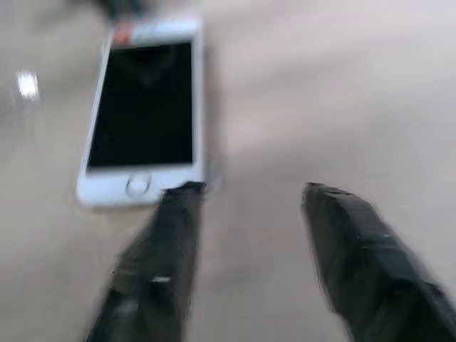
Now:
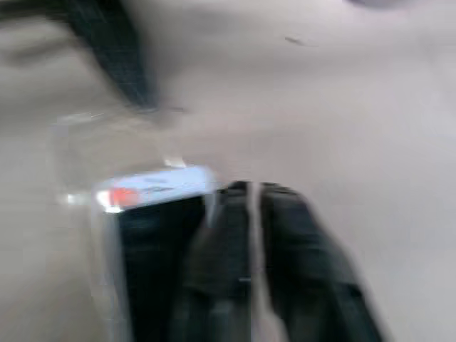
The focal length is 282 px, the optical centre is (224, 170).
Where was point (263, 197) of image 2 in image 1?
on the gripper
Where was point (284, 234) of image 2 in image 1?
on the gripper
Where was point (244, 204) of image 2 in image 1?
on the gripper
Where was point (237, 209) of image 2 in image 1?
on the gripper
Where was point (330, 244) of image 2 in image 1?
on the gripper
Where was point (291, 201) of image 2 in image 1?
on the gripper
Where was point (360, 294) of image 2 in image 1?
on the gripper
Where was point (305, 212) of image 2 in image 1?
on the gripper
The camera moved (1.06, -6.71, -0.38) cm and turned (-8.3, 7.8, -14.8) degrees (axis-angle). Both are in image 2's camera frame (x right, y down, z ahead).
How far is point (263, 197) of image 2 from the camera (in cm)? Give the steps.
In image 1: it moves with the camera, so can't triangulate
Depth by eye ≈ 8.3 cm
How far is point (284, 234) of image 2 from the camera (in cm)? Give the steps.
In image 1: it moves with the camera, so can't triangulate
Depth by eye ≈ 6.6 cm
